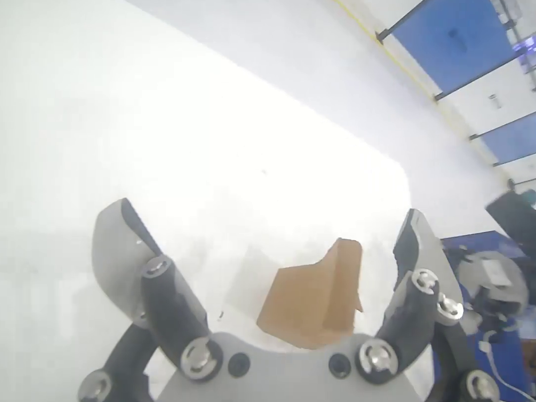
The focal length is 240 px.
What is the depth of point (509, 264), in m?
0.26
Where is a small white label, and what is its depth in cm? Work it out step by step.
Location: (495, 272)
Opposite edges: (488, 259), (503, 286)
Size in the image = sqrt((503 - 488)**2 + (286 - 259)**2) = 31 px
Actual size ~ 3.4 cm
Depth = focal length * actual size / size in the image = 240 * 3.4 / 31 = 26.3 cm
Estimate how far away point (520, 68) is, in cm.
285.0
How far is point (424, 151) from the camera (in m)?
2.73
